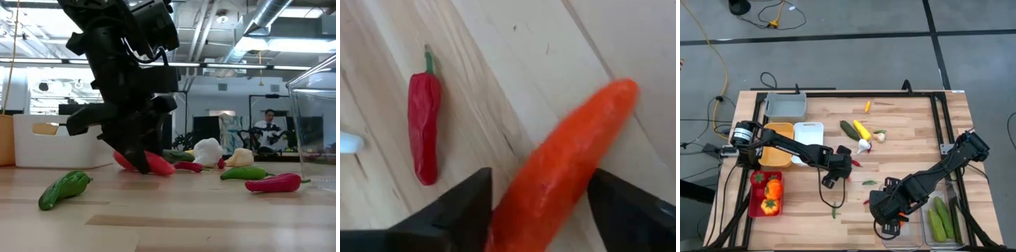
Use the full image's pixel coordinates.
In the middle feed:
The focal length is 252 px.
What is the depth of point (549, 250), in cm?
11.1
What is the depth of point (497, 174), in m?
0.117
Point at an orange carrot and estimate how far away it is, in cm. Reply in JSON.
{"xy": [565, 165], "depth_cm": 8.7}
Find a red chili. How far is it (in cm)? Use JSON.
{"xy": [423, 119], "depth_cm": 11.6}
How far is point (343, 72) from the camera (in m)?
0.141
